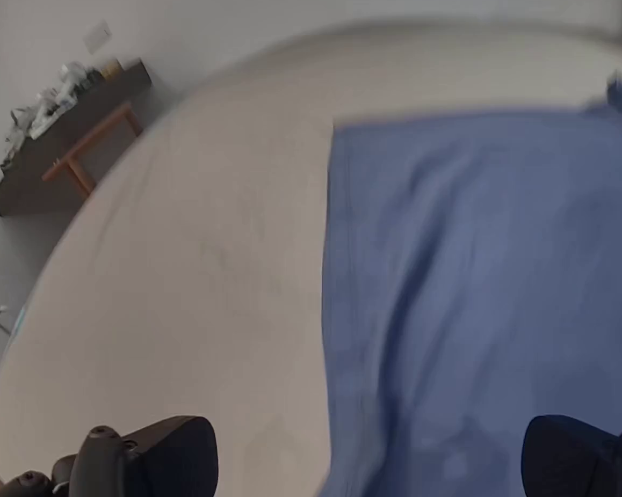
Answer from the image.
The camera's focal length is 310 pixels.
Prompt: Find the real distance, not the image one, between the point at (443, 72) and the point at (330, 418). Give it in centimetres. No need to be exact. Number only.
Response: 62

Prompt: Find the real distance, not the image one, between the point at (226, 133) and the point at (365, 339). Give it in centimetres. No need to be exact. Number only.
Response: 51

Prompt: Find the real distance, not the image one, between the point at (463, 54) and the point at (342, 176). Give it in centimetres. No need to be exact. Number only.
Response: 54

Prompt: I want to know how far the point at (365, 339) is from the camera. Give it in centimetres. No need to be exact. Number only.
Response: 20

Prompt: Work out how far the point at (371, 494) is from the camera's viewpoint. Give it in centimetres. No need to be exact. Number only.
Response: 13

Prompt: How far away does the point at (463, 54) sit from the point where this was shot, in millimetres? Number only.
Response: 568

